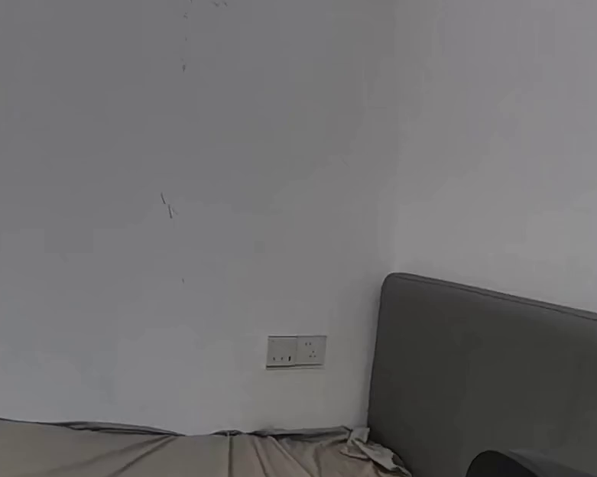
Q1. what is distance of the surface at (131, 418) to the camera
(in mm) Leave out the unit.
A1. 1112

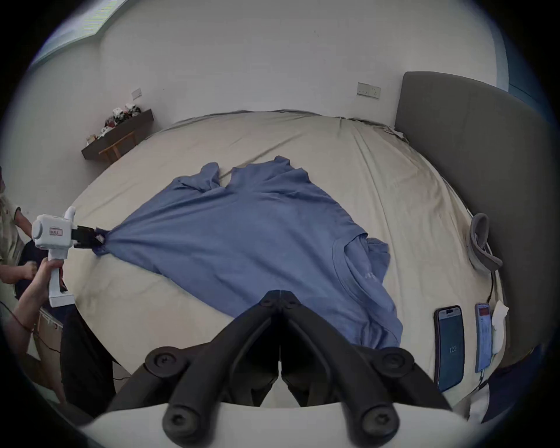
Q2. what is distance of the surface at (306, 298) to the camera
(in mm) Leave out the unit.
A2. 213

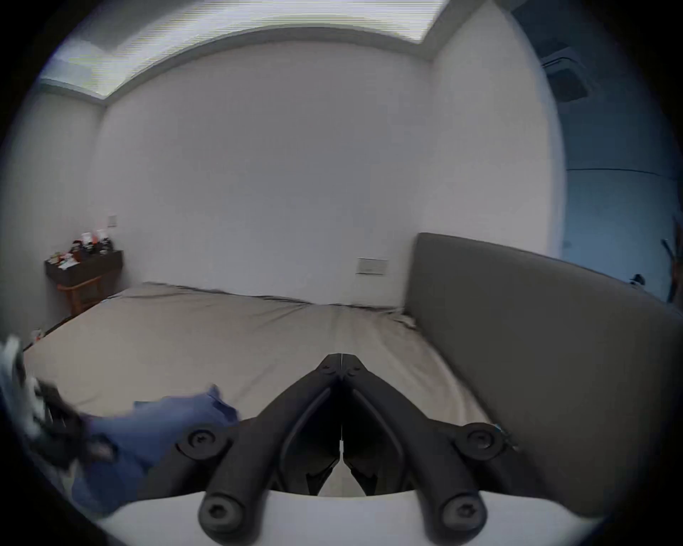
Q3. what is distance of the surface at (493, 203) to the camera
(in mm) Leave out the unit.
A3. 1135

